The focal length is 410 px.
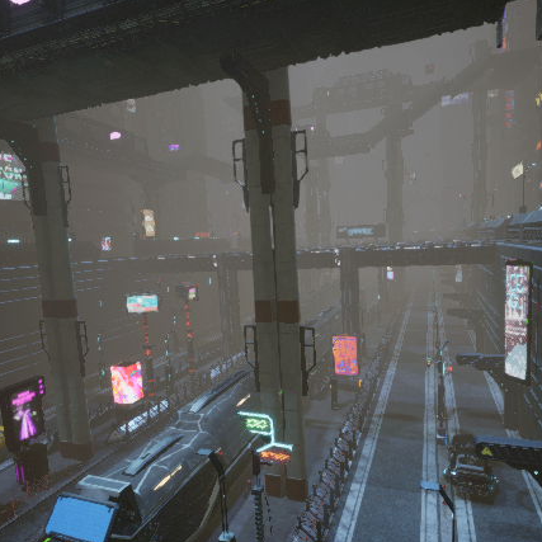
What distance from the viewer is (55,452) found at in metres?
26.4

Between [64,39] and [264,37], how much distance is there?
736 centimetres

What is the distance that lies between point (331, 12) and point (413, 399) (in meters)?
27.6

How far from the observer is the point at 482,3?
13286mm

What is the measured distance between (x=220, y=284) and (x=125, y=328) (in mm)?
13383

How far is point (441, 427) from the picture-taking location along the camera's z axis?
959 inches

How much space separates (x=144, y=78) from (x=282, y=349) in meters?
13.5

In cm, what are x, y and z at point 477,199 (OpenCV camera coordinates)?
(4048, -1353, 7906)

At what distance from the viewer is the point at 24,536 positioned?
19612 mm

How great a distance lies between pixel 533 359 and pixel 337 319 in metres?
26.5

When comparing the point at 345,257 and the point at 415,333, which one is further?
the point at 415,333

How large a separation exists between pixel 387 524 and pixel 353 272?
24.3m

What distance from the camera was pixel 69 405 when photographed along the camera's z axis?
24.9 m

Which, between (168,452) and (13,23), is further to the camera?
(168,452)

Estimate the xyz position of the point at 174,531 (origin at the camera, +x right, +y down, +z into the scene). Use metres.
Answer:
(-3.77, 10.29, 15.53)

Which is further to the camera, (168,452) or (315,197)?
(315,197)

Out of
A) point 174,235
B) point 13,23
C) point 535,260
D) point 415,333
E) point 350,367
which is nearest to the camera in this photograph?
point 13,23

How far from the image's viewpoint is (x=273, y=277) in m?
19.9

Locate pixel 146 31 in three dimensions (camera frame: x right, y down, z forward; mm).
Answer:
(-4246, -8181, 14567)

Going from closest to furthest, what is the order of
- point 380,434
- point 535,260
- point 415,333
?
1. point 535,260
2. point 380,434
3. point 415,333

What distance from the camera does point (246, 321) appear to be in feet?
223

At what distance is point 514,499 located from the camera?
1882cm

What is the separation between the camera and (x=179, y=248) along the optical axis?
60.6 meters
